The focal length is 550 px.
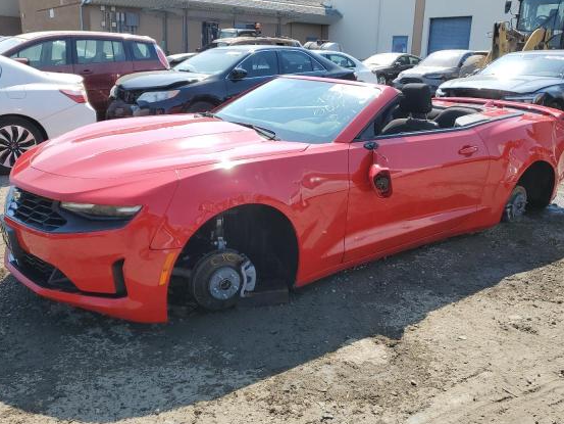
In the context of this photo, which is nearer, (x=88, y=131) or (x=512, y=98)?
(x=88, y=131)

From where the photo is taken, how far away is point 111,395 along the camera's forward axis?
2.51m

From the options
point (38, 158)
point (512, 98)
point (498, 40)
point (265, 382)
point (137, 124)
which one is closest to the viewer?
point (265, 382)

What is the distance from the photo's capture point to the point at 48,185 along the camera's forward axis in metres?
2.87

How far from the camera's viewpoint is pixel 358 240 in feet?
11.6

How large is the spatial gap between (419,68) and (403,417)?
47.6 ft

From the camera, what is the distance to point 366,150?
350 cm

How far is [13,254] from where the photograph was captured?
3.03 meters

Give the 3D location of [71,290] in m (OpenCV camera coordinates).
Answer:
(-1.08, 0.40, 2.82)

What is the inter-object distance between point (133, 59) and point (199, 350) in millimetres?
7541

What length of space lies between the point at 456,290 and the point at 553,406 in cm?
125

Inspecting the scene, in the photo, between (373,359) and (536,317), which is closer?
(373,359)

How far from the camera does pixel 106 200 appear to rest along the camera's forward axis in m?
2.69

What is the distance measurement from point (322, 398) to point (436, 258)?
6.74 ft

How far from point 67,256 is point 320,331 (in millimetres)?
1426

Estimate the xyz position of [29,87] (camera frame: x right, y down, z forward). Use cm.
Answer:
(-291, -143, 628)

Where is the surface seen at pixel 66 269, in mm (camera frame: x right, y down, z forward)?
(-1081, 287, 2758)

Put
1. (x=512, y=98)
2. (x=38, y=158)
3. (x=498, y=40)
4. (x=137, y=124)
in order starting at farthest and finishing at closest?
(x=498, y=40), (x=512, y=98), (x=137, y=124), (x=38, y=158)

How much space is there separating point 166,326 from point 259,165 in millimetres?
1052

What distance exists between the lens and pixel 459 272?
159 inches

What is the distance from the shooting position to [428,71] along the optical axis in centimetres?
1513

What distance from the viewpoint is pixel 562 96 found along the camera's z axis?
8.76 meters

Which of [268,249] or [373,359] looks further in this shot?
[268,249]
